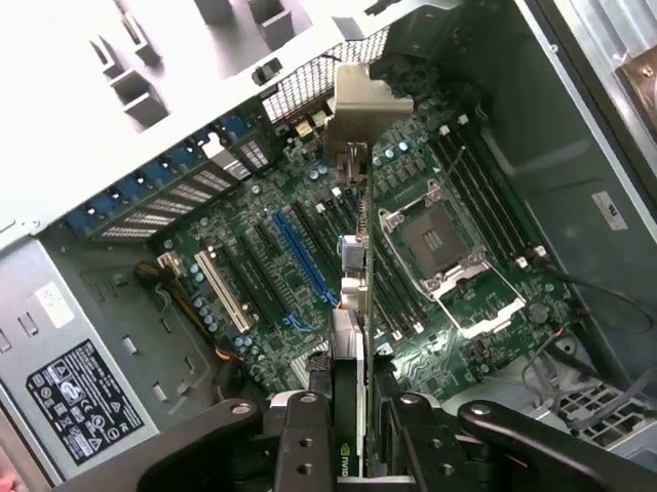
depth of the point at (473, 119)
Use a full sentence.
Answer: As far as I can tell, the point at (473, 119) is 385 millimetres from the camera.
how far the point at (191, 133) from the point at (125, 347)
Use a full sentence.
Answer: The segment joining the point at (191, 133) and the point at (125, 347) has a length of 148 millimetres.
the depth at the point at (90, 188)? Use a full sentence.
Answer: From the viewpoint of this photo, the point at (90, 188) is 241 millimetres away.
